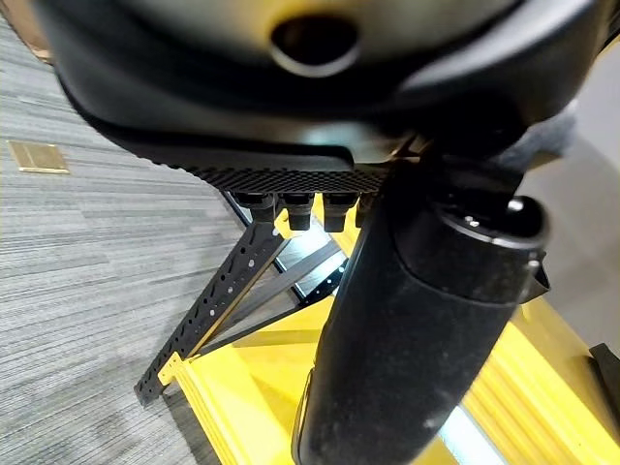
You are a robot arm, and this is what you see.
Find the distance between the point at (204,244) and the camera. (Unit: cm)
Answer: Depth: 88.4 cm.
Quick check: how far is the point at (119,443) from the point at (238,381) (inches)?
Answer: Straight line: 8.8 in.
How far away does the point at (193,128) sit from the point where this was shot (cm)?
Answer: I'd estimate 5.2 cm.
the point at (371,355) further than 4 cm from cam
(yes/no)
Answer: yes
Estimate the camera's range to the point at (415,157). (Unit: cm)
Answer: It's 6.7 cm away.
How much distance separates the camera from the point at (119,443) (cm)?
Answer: Approximately 48.0 cm.
